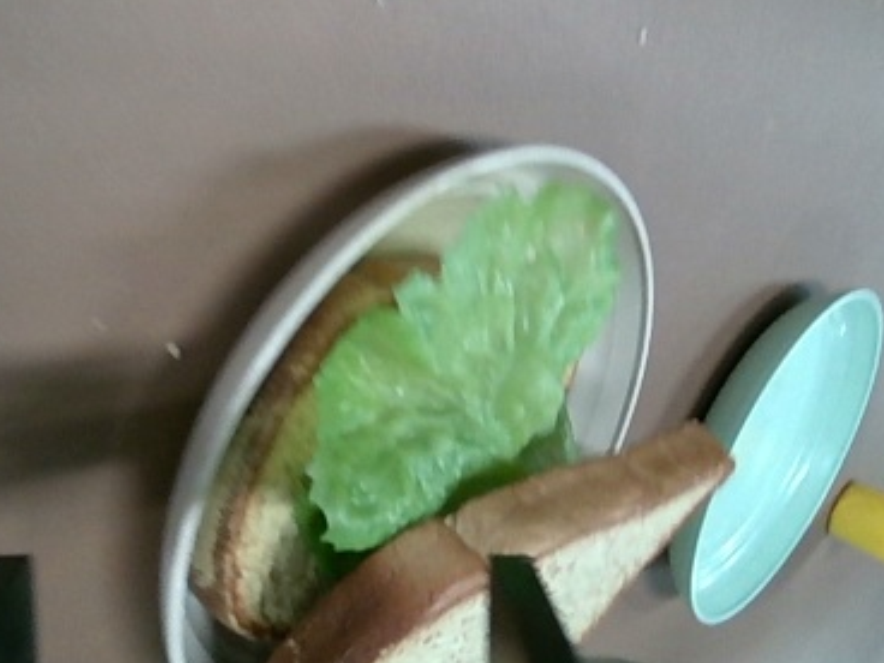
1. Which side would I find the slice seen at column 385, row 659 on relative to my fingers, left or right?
right
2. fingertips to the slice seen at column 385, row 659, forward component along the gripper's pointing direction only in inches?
2.1
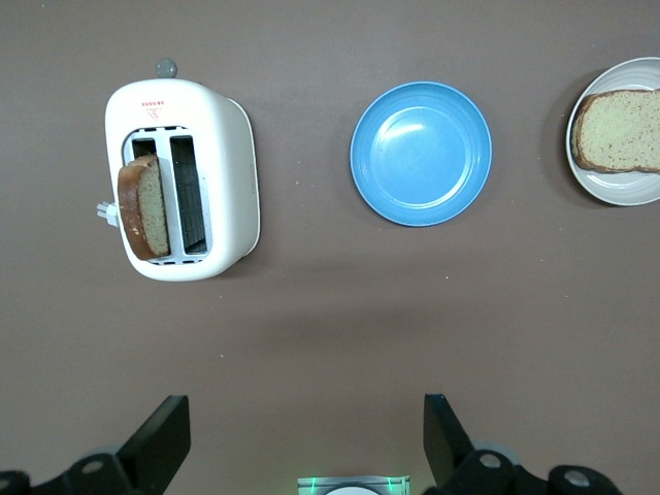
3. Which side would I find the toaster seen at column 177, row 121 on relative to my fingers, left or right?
left
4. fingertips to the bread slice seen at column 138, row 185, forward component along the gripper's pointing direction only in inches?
9.2
